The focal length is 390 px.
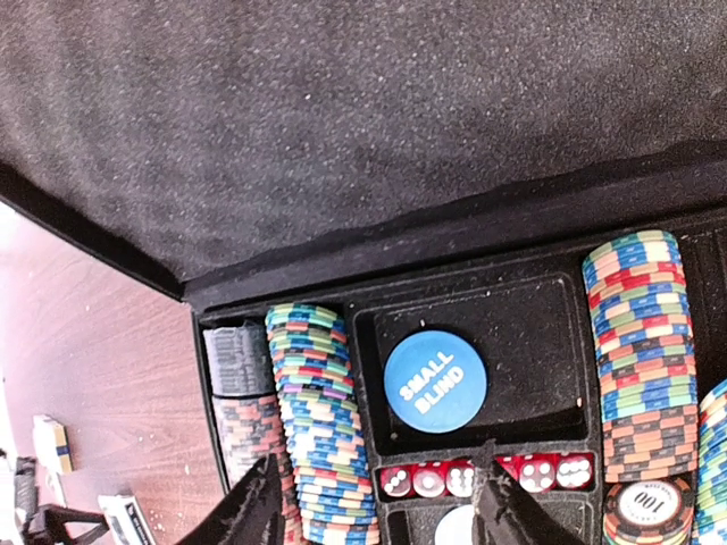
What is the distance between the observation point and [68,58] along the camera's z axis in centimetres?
7.7

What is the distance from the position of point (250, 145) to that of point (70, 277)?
387 millimetres

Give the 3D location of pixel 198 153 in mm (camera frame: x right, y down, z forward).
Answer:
(-59, -40, 120)

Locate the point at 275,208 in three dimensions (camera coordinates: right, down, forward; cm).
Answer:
(-3.7, -2.5, 15.0)

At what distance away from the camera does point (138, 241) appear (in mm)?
167

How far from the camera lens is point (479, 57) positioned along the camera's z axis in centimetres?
9.0

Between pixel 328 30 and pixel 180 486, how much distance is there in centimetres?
32.5

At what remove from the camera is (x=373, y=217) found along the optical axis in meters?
0.151

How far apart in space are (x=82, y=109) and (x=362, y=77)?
9.2 cm

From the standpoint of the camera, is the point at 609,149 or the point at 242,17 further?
the point at 609,149

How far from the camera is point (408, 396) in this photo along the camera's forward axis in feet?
0.565

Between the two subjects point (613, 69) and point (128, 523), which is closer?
point (613, 69)

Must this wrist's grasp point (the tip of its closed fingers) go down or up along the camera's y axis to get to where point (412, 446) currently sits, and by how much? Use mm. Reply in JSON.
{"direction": "down", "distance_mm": 28}

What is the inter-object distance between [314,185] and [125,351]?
0.267m

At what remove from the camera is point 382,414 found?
0.174 meters

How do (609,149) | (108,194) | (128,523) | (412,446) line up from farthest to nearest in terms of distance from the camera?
1. (128,523)
2. (412,446)
3. (108,194)
4. (609,149)

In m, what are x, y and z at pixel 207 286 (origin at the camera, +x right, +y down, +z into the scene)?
(-0.083, 0.008, 0.187)

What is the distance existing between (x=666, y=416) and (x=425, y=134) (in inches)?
5.00

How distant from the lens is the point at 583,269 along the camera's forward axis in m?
0.130

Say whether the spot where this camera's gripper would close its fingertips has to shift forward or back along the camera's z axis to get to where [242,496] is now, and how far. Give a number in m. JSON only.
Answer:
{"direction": "back", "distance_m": 0.023}

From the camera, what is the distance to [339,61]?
92mm

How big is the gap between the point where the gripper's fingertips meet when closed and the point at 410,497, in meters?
0.085

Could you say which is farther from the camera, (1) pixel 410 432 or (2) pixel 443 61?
(1) pixel 410 432

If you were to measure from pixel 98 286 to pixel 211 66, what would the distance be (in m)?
0.329

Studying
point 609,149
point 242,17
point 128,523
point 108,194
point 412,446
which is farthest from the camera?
point 128,523

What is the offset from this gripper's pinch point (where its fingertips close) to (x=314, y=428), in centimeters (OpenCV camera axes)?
(-2.6, 1.5, 6.6)

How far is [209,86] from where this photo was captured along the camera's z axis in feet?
0.314
